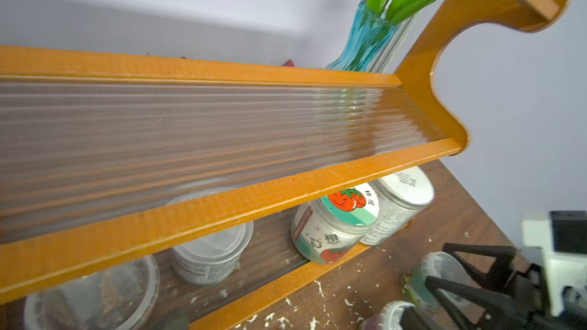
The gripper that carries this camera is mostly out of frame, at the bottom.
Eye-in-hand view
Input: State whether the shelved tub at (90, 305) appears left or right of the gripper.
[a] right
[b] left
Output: [b]
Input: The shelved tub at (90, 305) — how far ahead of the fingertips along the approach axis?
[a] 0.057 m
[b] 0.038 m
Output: [b]
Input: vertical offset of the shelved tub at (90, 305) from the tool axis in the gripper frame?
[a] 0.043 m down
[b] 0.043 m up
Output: [a]
